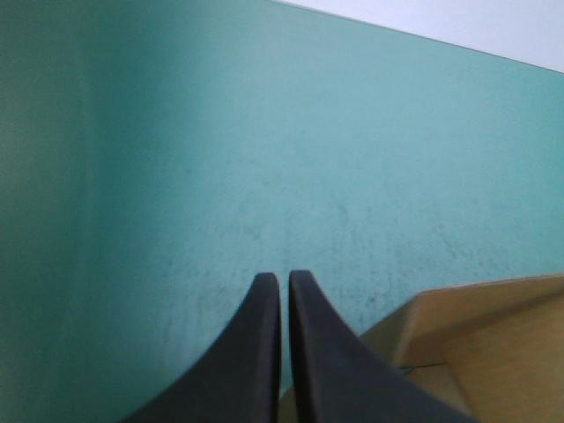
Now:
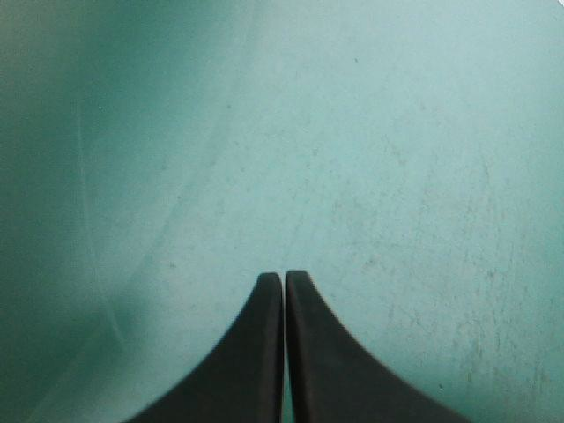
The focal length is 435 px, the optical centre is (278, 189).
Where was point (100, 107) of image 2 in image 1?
out of view
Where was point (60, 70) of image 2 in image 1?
out of view
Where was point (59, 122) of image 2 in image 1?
out of view
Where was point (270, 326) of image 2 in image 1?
on the gripper
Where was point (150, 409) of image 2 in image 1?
on the gripper
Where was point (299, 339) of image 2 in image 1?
on the gripper
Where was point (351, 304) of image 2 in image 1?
hidden
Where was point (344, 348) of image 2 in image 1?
on the gripper
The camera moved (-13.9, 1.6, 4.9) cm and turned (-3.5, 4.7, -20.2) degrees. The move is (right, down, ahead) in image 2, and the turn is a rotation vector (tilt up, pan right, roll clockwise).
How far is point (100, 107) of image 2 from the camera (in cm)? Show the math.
Match in image 1: out of view, so can't triangulate
Estimated depth ≈ 20.7 cm
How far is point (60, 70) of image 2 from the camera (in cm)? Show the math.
Match in image 1: out of view, so can't triangulate
Estimated depth ≈ 20.4 cm
